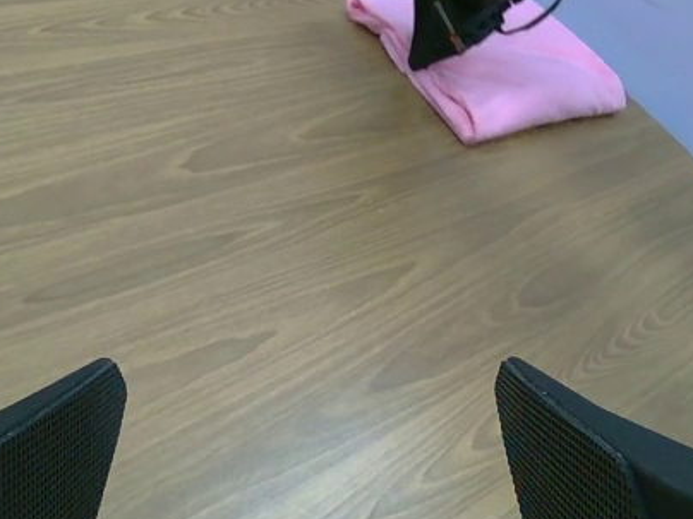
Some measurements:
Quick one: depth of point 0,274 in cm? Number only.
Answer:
39.8
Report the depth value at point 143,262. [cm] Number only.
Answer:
43.6
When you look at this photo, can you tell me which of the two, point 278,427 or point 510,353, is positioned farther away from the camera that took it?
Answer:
point 510,353
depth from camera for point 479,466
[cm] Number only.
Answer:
42.4
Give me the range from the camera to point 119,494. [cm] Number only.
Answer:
34.4
